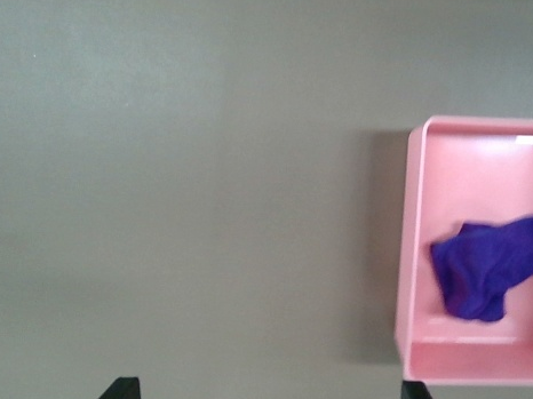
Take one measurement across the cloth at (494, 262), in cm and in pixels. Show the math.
Actual span ≈ 13.2 cm
Edge pixels: (491, 225), (499, 318)
Span in pixels = √((499 - 491)² + (318 - 225)²) = 93 px
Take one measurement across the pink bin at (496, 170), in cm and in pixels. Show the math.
Actual span ≈ 32.7 cm
Edge pixels: (504, 385), (522, 119)
Span in pixels = √((522 - 504)² + (385 - 119)²) = 267 px
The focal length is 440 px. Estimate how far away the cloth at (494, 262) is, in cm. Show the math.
Depth = focal length · actual span / span in pixels = 440 · 13.2 / 93 = 62.5 cm
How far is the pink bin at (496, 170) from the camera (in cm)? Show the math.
Depth = focal length · actual span / span in pixels = 440 · 32.7 / 267 = 53.9 cm
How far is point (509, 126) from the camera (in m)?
0.520
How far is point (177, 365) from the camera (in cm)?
64.3
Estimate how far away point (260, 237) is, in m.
0.608
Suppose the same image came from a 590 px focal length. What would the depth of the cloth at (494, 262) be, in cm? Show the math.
Depth = focal length · actual span / span in pixels = 590 · 13.2 / 93 = 83.7 cm
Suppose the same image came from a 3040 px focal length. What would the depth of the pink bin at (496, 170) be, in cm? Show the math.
Depth = focal length · actual span / span in pixels = 3040 · 32.7 / 267 = 372.3 cm
